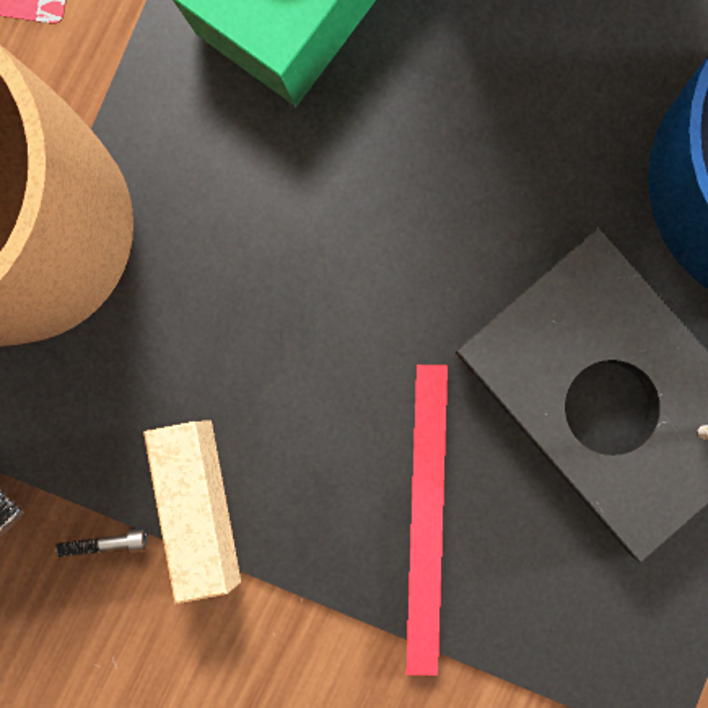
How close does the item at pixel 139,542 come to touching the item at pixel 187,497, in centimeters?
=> 1 centimeter
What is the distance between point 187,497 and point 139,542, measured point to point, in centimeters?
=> 3 centimeters
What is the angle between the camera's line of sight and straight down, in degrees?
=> 5 deg
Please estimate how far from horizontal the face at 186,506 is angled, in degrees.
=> 0 deg
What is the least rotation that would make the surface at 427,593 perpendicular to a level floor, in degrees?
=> 90 deg
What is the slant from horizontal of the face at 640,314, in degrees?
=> 0 deg
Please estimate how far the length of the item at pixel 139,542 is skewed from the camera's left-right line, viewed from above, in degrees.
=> 6 deg
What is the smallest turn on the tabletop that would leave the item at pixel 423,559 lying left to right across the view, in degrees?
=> 88 deg
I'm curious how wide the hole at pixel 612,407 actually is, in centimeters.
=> 3 centimeters
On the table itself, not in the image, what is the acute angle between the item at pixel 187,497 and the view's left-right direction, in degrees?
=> 79 deg
